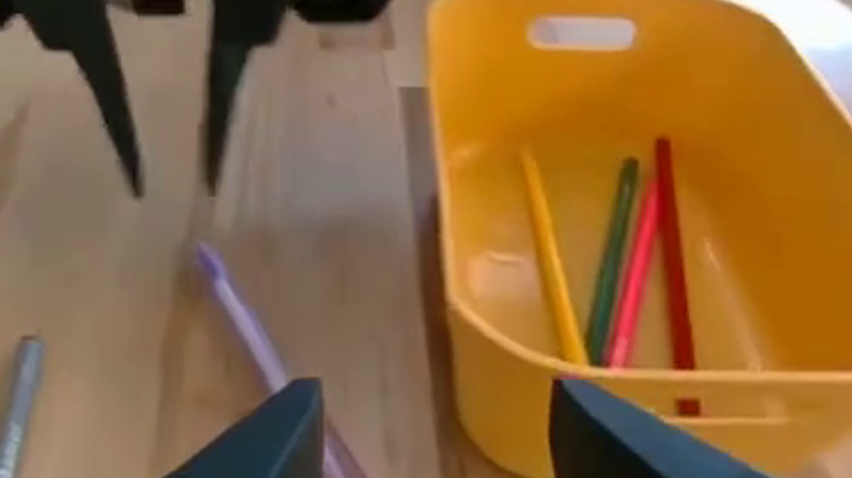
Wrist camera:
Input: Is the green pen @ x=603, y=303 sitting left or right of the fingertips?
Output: Right.
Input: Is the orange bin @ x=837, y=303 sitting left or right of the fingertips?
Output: Right.
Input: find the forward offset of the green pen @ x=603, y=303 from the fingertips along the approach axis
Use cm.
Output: 17.2 centimetres.
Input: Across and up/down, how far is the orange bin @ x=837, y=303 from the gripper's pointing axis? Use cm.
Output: Right: 14.5 centimetres and down: 3.9 centimetres.
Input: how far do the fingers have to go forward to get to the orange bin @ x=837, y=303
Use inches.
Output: 5.3 inches.
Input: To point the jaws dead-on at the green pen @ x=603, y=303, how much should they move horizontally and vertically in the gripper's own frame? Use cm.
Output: Right: 7.8 centimetres and down: 5.4 centimetres.
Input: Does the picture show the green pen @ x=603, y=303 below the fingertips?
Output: No.
